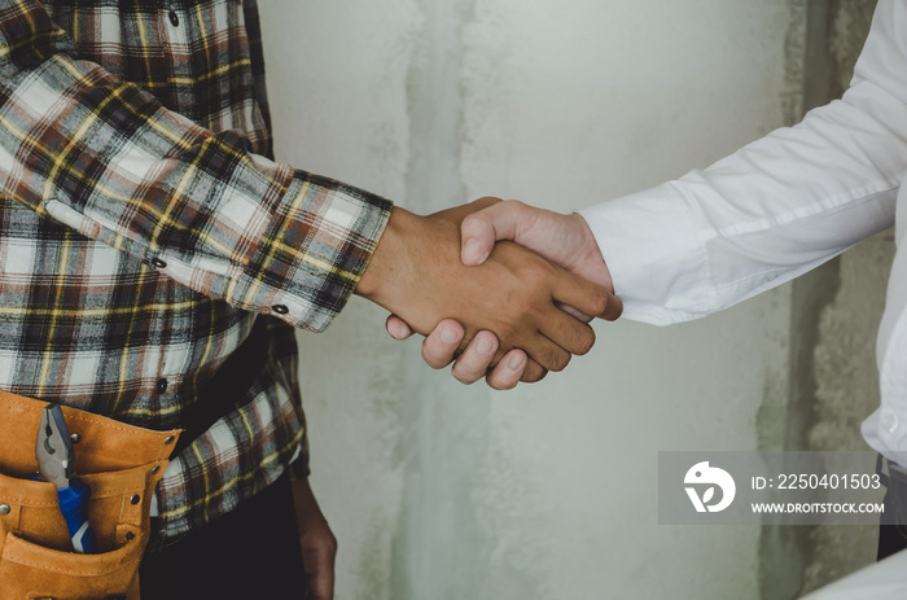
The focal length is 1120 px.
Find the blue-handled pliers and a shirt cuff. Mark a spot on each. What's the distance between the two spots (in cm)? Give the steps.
Blue-handled pliers: pixel (65, 477), depth ≈ 79.2 cm
Shirt cuff: pixel (314, 252), depth ≈ 81.7 cm
Gap in the image plane ≈ 23.7 cm
Depth gap = 81.7 − 79.2 = 2.5 cm
Straight-line distance = √(gap in the image plane² + depth gap²) = √(23.7² + 2.5²) = 23.8 cm
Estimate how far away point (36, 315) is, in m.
0.81
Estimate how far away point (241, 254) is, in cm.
80.4
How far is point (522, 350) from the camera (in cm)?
94.4
